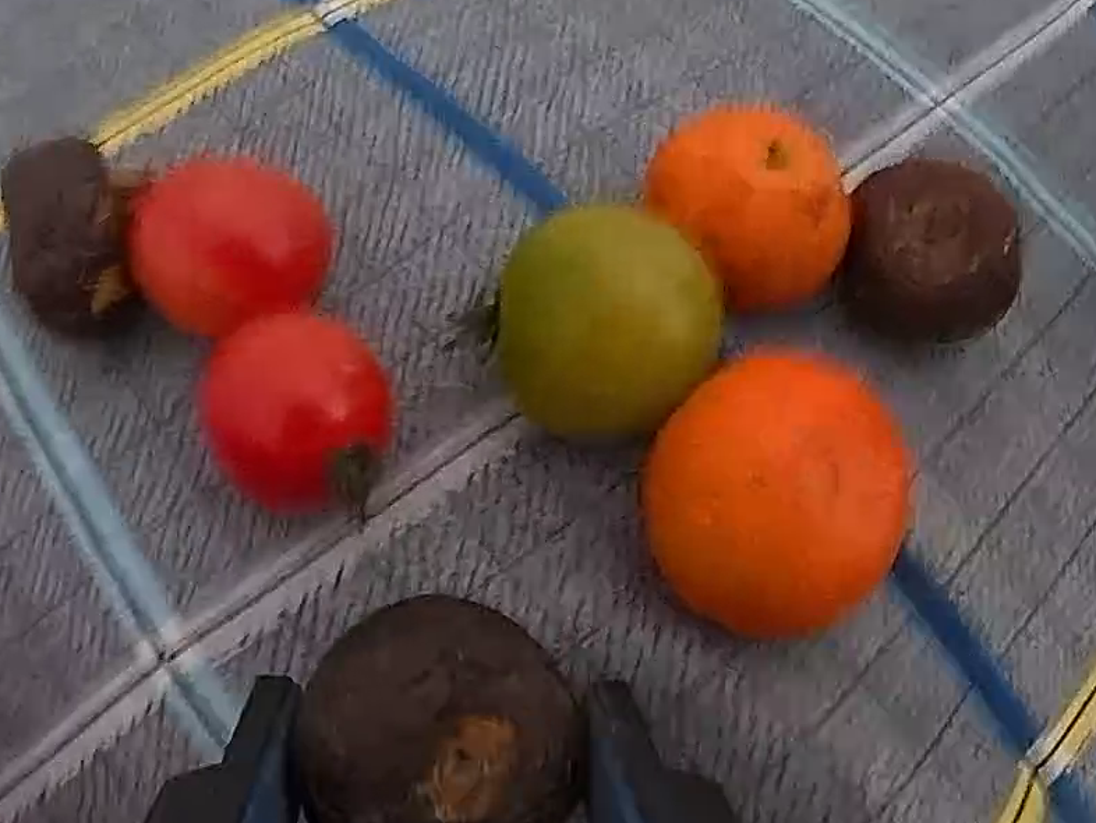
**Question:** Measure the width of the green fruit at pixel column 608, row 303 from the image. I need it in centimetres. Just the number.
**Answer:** 3.3

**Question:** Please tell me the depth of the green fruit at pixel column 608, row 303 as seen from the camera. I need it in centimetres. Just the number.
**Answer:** 11.6

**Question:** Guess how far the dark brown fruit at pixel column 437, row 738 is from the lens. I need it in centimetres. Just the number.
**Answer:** 10.2

